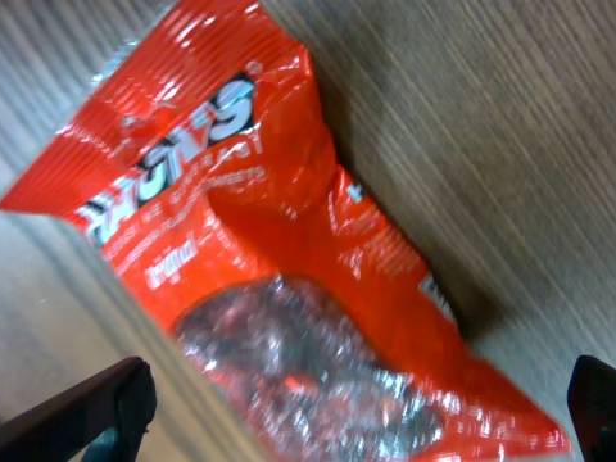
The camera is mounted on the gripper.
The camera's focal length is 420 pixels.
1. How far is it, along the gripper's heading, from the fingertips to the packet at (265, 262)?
About 2.6 cm.
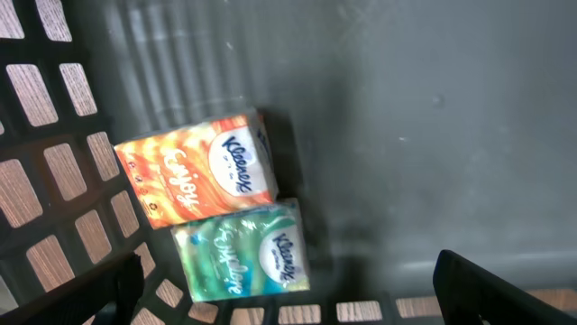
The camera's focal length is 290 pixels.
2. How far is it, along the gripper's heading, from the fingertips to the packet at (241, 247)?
About 5.6 cm.
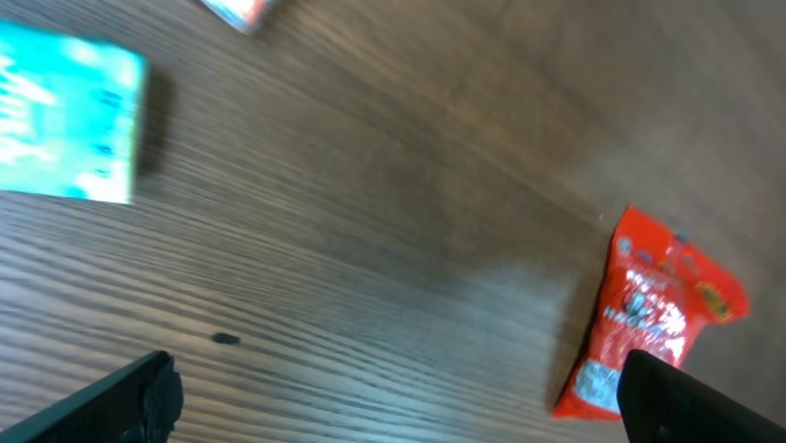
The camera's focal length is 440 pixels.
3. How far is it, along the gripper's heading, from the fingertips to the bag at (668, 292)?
About 18.6 cm.
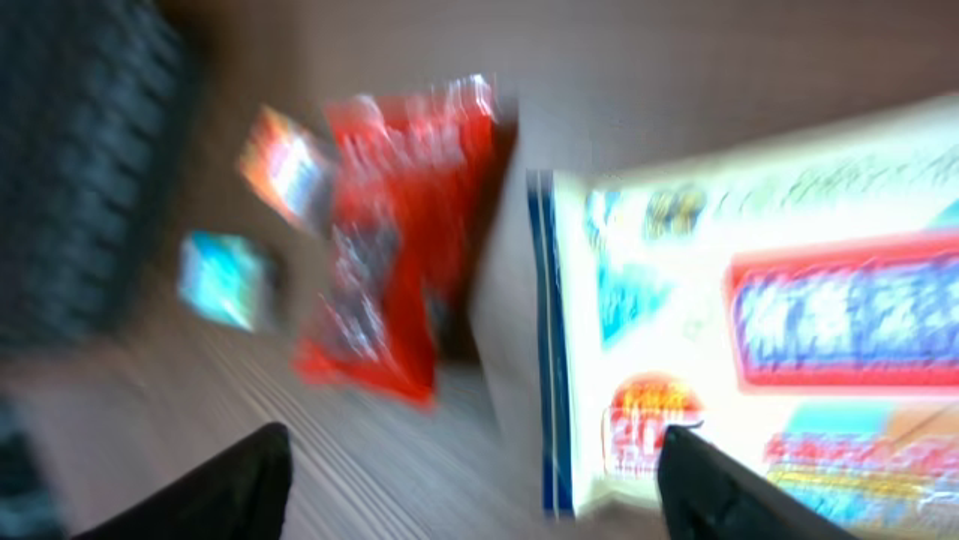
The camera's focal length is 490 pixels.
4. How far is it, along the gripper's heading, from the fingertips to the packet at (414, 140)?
About 20.0 cm.
